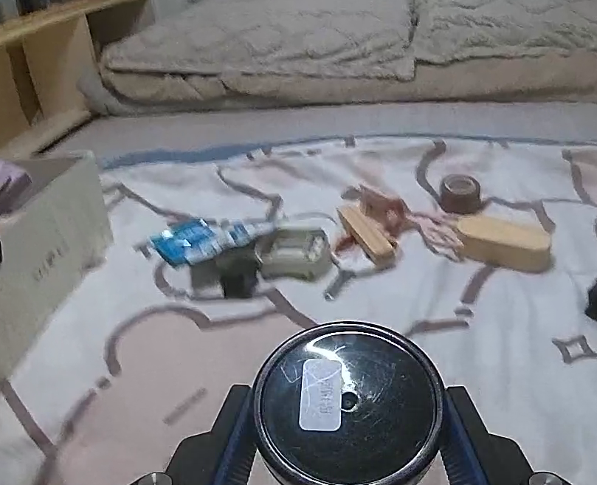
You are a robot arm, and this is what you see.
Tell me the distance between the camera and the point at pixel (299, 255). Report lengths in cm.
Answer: ~40.1 centimeters.
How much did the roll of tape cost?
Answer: I can't tell what the roll of tape cost from the photo.
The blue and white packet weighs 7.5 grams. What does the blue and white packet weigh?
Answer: The blue and white packet weighs 7.5 grams.
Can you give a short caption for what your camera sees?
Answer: Small items scattered on a patterned cloth
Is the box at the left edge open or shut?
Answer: The box on the left is open at the top.
